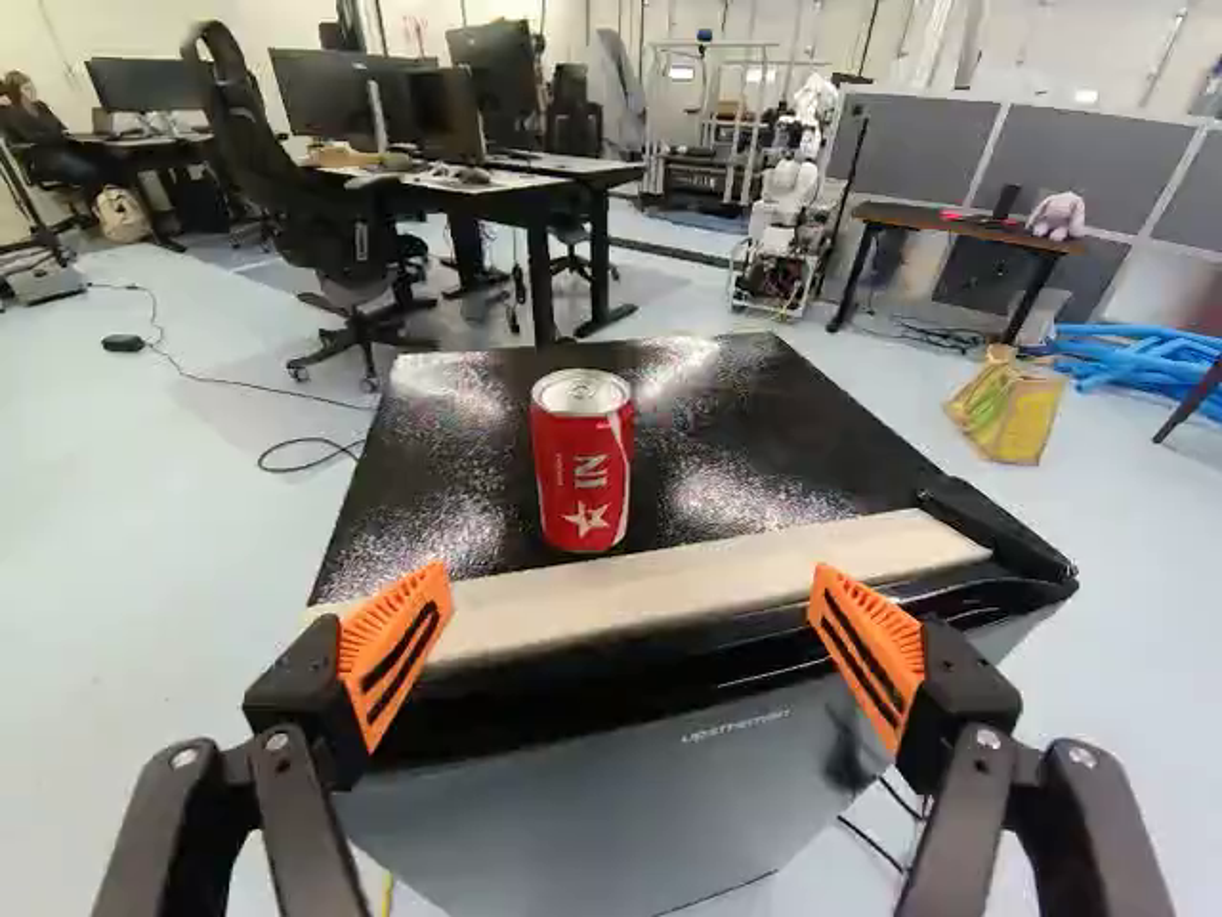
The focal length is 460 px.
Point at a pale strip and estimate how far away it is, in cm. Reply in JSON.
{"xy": [688, 587], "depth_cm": 27.7}
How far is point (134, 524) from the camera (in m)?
1.314
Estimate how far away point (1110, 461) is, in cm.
184.9
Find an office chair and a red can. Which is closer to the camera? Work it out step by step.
Office chair: at (327, 201), depth ≈ 153.6 cm
Red can: at (583, 469), depth ≈ 26.0 cm
Depths: 26.0 < 153.6
Answer: red can
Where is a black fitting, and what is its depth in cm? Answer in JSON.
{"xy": [993, 530], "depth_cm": 30.7}
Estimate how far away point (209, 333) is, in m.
2.365
